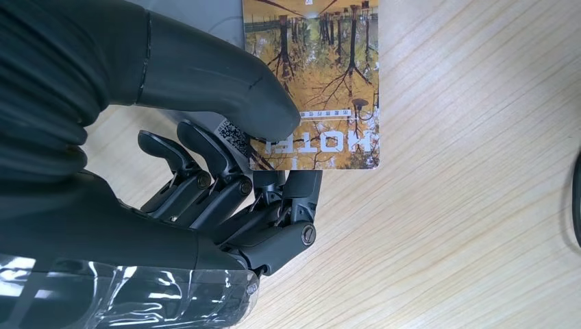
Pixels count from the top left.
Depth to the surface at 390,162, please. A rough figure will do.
~7 inches

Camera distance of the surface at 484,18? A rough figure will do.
~6 inches

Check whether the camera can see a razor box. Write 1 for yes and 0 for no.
0

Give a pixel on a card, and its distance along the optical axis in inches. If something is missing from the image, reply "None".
313,83, 5 inches

